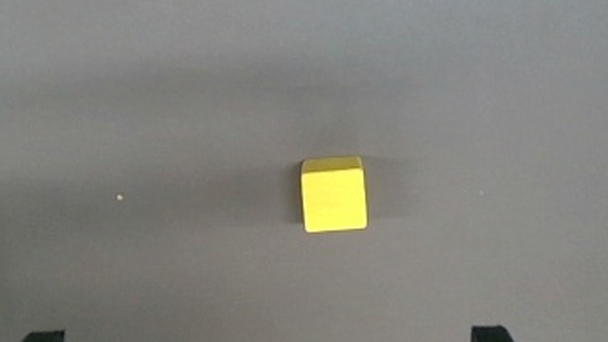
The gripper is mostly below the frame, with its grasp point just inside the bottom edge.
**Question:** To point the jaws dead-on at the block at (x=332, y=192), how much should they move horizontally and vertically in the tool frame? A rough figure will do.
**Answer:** right: 3 cm, down: 6 cm

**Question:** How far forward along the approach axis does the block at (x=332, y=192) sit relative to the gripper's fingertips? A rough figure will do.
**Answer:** 38 cm

